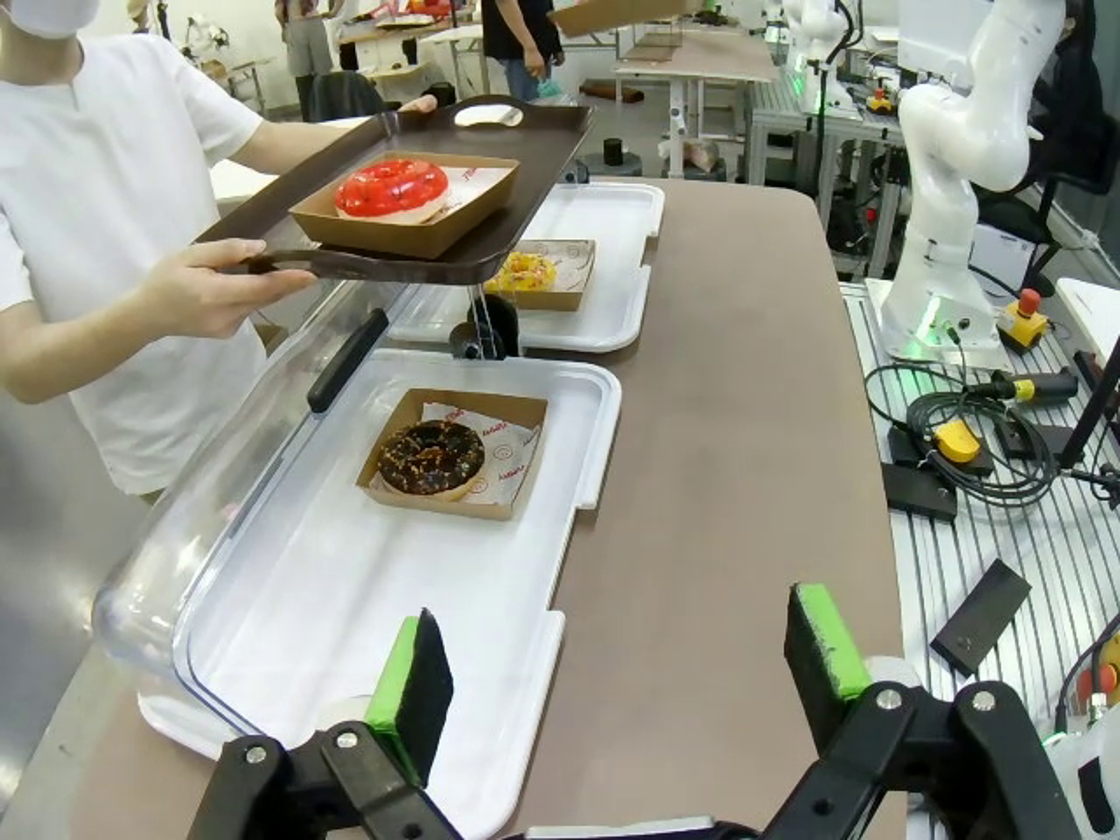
1. If the fingers spread to 50 mm, is the dark chocolate donut seen at (433, 455) too wide for them?
Yep
2. Moving the dark chocolate donut seen at (433, 455) toward the red donut seen at (391, 191): up or down, as seen in the picture?
Up
